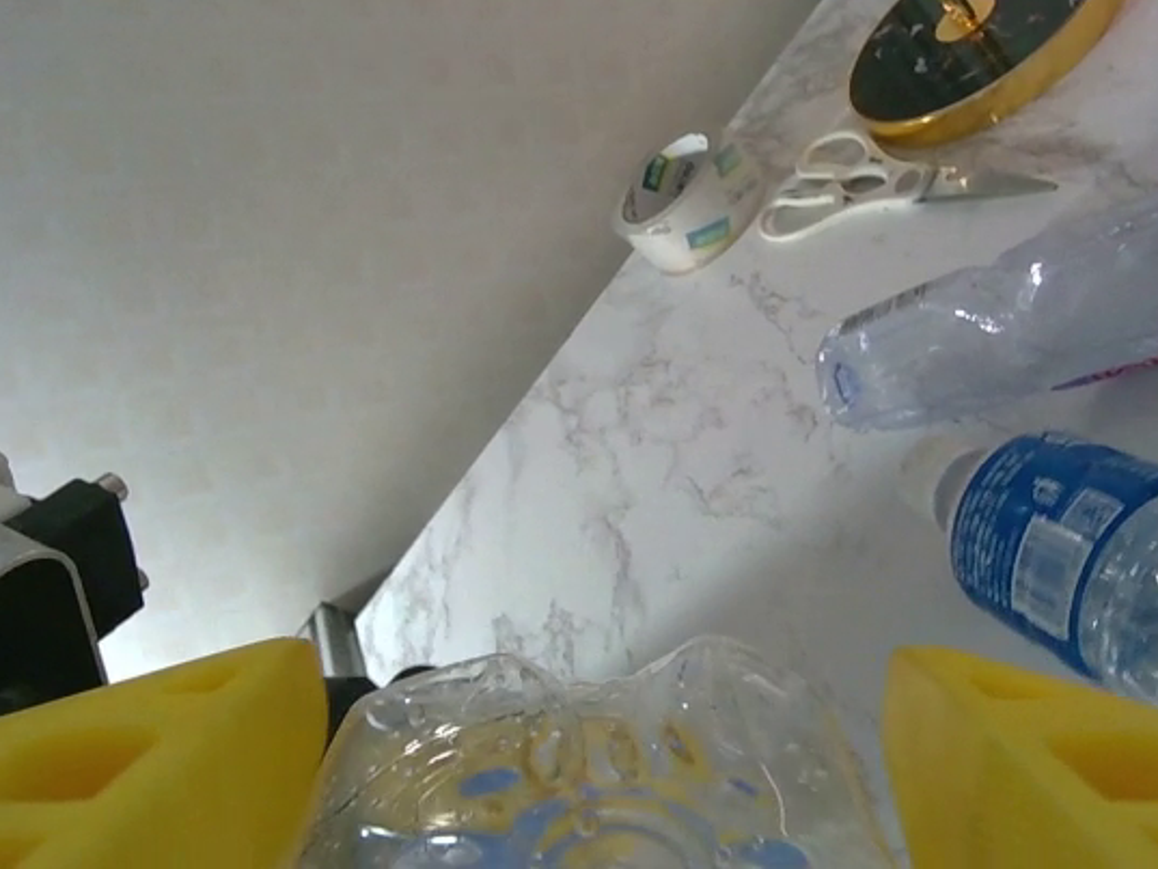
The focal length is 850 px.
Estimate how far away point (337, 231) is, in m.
0.64
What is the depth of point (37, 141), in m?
0.54
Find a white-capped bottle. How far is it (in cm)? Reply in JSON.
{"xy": [1152, 578], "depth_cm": 21.9}
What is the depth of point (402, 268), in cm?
67.1
